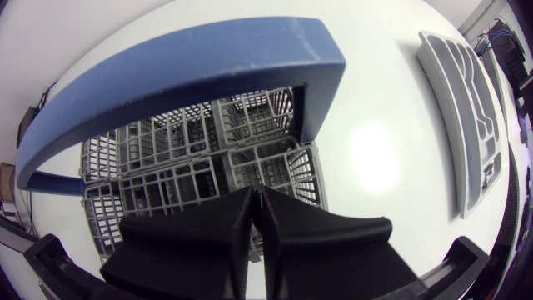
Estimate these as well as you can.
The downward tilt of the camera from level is 80°.
